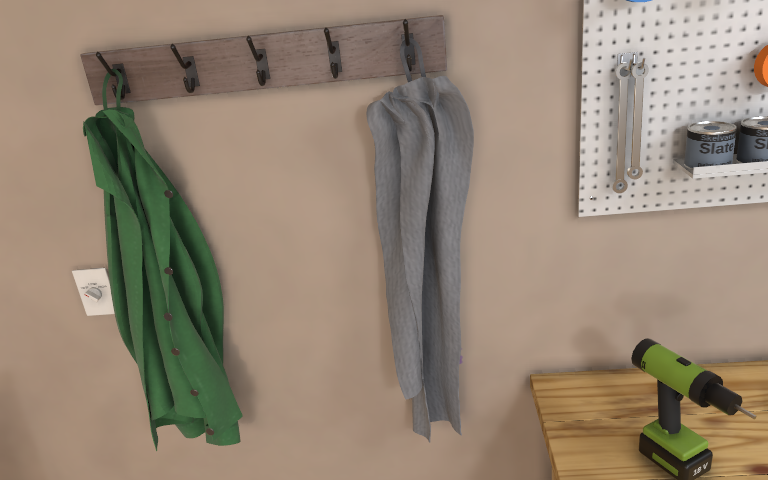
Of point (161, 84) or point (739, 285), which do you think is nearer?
point (161, 84)

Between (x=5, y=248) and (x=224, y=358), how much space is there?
545 mm

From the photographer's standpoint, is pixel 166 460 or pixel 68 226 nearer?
pixel 68 226

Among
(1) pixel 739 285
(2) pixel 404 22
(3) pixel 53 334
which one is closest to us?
(2) pixel 404 22

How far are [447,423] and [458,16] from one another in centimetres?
95.4

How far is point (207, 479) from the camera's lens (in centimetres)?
166.3

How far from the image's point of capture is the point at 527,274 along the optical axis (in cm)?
137.5

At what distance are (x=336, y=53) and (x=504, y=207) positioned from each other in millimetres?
464

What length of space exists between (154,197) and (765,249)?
127.0 centimetres

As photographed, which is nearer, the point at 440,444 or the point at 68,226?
the point at 68,226

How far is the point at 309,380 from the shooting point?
1517 millimetres

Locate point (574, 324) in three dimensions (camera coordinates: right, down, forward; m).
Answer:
(0.433, 0.192, 1.422)

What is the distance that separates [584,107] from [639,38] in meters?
0.15

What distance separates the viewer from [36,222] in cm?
137.4

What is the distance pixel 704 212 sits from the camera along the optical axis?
4.262 ft

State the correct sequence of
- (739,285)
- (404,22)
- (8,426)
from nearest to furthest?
(404,22), (739,285), (8,426)

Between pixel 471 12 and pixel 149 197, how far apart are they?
28.02 inches

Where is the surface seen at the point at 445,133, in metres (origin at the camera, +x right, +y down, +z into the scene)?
(0.117, -0.202, 1.186)

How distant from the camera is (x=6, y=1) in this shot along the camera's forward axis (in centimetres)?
118.6

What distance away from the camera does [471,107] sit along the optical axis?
1.23m

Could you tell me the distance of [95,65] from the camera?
1.21 meters

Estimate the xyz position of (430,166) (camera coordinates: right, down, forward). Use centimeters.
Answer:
(8.9, -14.1, 120.1)

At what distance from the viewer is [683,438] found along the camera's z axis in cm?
115.1
